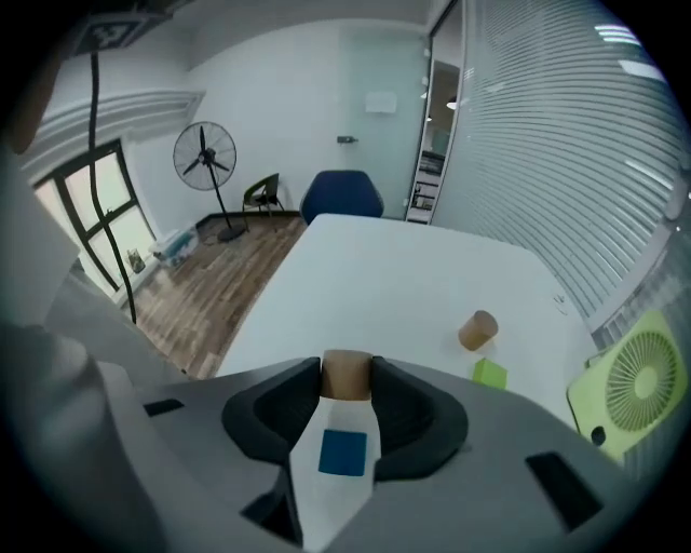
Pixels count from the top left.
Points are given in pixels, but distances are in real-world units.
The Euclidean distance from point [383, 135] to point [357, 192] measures 1.2 m.
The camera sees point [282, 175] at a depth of 1.8 m.
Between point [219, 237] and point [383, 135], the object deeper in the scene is point [219, 237].
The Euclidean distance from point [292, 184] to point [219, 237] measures 1.1 m.
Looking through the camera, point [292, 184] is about 1.8 m away.
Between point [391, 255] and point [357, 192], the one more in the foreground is point [391, 255].
